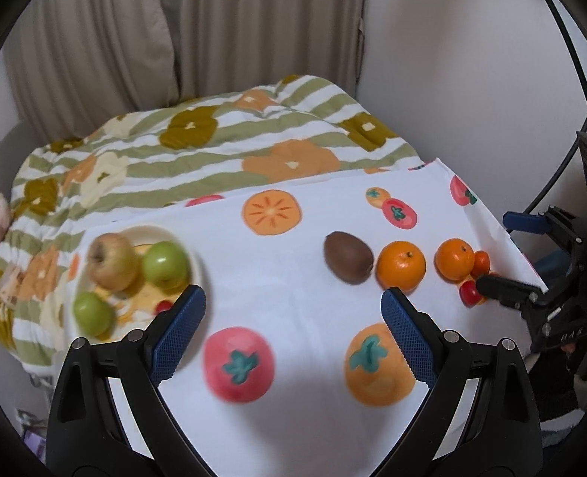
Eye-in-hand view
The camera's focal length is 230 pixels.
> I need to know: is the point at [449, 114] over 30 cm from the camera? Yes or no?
yes
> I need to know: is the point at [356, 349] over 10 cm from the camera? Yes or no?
yes
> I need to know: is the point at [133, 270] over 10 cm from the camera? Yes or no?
yes
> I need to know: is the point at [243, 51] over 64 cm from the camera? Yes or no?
yes
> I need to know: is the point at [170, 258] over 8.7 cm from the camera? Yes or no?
yes
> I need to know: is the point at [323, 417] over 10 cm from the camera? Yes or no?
yes
